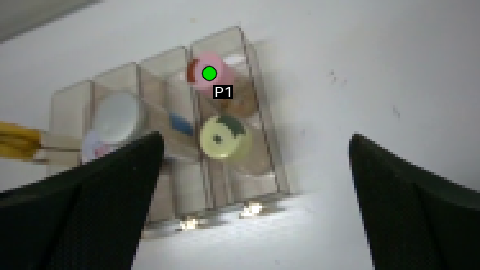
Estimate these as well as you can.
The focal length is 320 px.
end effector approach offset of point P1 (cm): 17.2
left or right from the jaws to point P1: left
